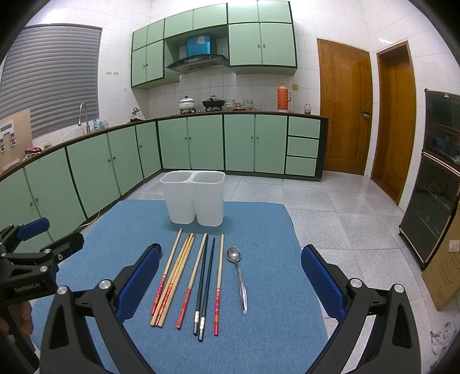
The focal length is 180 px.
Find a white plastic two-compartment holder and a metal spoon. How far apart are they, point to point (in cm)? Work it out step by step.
White plastic two-compartment holder: pixel (192, 192), depth ≈ 40.0 cm
Metal spoon: pixel (233, 255), depth ≈ 33.9 cm
Offset in the image plane ≈ 15.6 cm
Depth offset = 40.0 - 33.9 = 6.1 cm
Total distance = √(offset in the image plane² + depth offset²) = √(15.6² + 6.1²) = 16.8 cm
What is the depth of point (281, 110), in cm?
177.6
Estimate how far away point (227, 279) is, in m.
0.296
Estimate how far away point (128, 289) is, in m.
0.066
